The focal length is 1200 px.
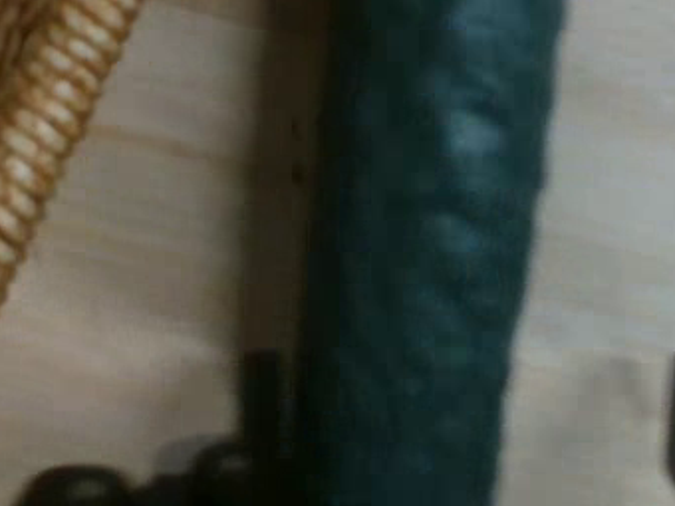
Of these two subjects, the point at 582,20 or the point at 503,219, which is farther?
the point at 582,20

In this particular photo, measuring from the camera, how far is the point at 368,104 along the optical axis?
173mm

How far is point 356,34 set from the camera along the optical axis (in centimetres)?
17.5

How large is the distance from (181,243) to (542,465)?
0.07 meters

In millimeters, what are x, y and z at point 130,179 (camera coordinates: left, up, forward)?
(37, 13, 214)

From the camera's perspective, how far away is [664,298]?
21.5 cm

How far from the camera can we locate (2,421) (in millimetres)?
214

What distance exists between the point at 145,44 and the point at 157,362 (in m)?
0.06

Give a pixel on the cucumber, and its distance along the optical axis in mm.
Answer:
[435,167], 171 mm

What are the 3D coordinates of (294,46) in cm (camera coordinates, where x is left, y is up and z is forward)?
(0.8, 3.7, 21.4)

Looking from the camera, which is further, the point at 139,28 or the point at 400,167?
the point at 139,28

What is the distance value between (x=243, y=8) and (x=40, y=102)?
3.18 inches

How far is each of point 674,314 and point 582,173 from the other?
2.9cm

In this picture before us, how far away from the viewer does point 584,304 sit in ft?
0.70

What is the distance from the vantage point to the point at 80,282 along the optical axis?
0.702 ft

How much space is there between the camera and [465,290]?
17.3 centimetres

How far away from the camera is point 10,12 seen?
0.660 feet

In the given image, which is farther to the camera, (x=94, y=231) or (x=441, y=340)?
(x=94, y=231)
